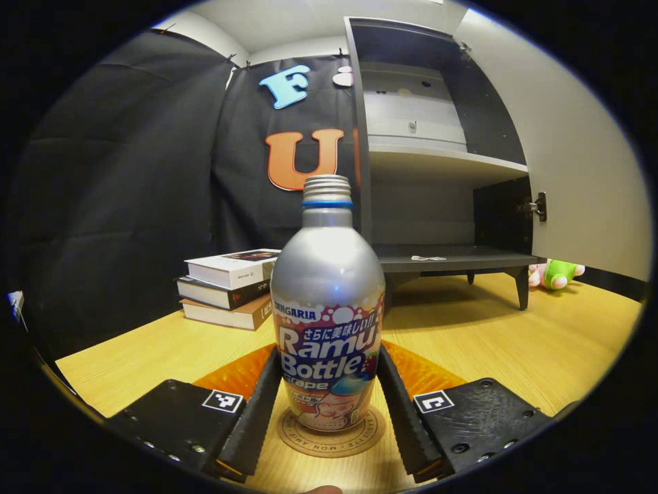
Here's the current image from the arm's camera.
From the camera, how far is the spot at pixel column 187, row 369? 0.201m
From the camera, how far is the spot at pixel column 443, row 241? 0.543m
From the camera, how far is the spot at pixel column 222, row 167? 0.765m
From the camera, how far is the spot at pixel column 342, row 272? 0.092m
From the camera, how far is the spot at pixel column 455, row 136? 0.512m
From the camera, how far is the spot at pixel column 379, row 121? 0.535m
